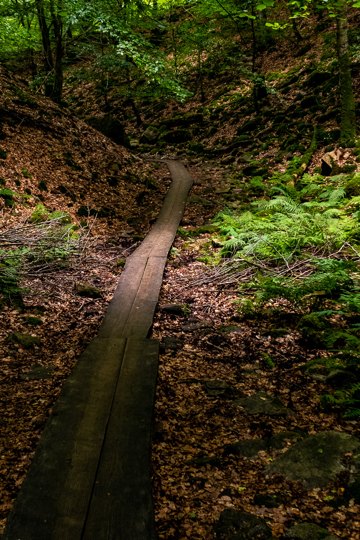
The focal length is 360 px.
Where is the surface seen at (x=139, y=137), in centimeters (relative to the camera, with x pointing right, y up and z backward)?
(-239, 778, -2033)

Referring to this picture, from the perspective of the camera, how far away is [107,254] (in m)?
7.70

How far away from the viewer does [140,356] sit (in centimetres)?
431

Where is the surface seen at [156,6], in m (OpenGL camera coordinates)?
(-0.76, 8.54, -10.94)

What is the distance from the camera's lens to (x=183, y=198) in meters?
11.6

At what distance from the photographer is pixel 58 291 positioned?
5841mm

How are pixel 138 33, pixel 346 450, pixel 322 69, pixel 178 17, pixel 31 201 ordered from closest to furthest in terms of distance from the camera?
pixel 346 450
pixel 31 201
pixel 138 33
pixel 322 69
pixel 178 17

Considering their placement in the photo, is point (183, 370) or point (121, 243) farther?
point (121, 243)

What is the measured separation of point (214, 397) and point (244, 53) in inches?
790

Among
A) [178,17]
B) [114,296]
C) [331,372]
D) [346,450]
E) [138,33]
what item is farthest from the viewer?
[178,17]

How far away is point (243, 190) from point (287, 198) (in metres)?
3.24

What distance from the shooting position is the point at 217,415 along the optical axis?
3577 millimetres

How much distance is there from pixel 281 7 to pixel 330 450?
20.3 m

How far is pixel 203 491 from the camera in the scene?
283cm

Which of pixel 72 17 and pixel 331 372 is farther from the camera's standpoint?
pixel 72 17

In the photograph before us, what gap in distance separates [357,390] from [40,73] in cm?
1655

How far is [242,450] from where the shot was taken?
10.4 feet

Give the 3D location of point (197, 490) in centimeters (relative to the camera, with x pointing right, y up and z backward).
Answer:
(11, -161, -284)

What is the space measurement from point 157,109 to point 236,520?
74.9 feet

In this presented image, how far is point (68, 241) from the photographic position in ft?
22.4

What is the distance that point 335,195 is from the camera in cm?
785

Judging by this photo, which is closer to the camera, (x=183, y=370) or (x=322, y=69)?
(x=183, y=370)

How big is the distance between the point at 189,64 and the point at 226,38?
14.1 ft
